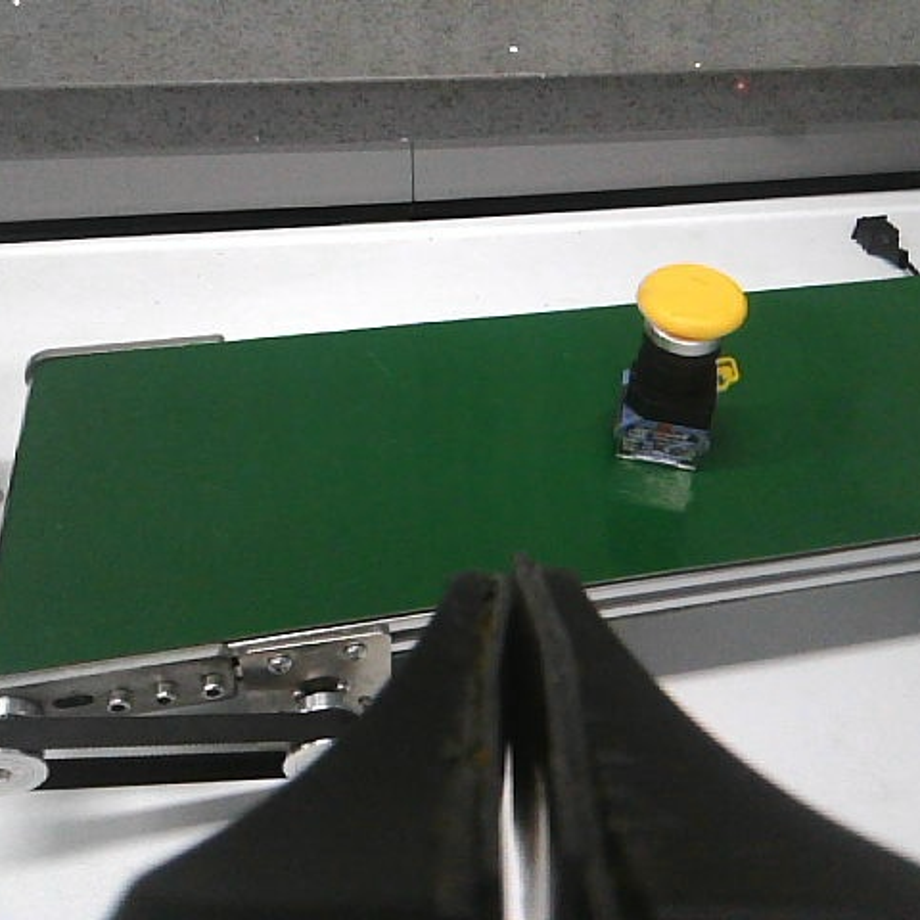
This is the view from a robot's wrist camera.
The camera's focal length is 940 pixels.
- Find which of the small black connector seen at (876, 234) and the yellow button seen at (692, 301) lies farther from the camera.
- The small black connector
- Check whether the width of the yellow button seen at (692, 301) is under 20 mm. Answer yes or no.
- No
